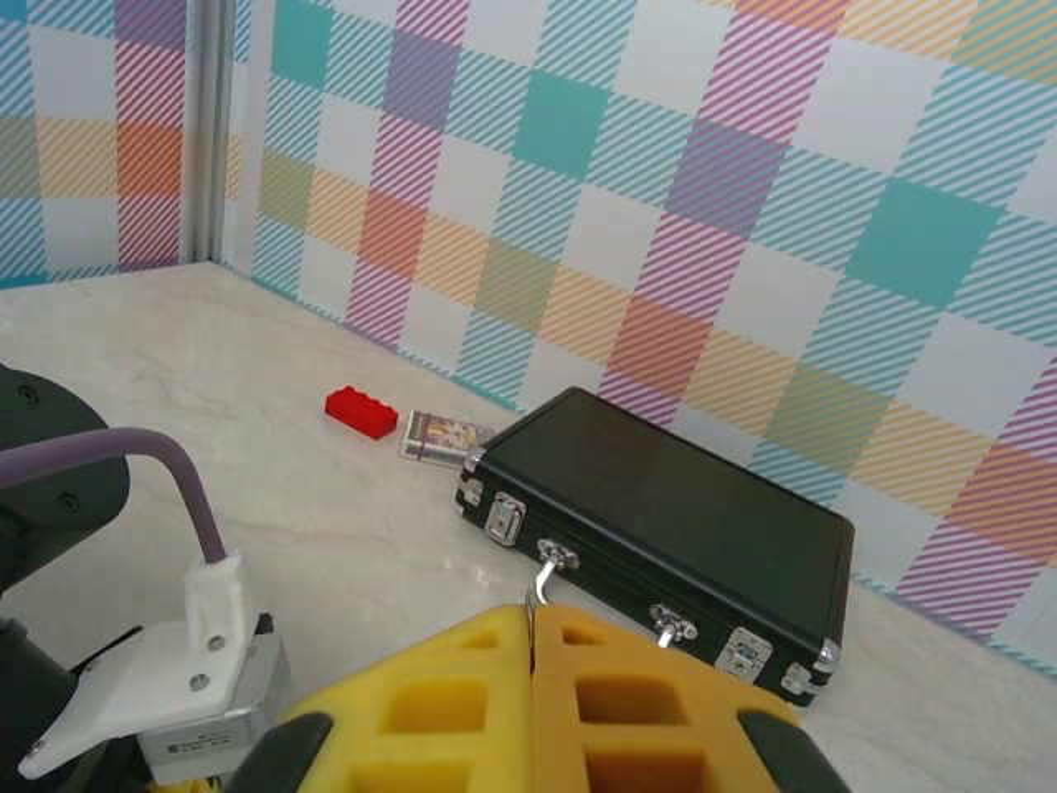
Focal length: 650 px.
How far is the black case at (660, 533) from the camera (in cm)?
47.0
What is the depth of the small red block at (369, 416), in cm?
62.3
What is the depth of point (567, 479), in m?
0.515
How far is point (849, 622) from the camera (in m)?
0.557
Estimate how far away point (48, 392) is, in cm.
21.4
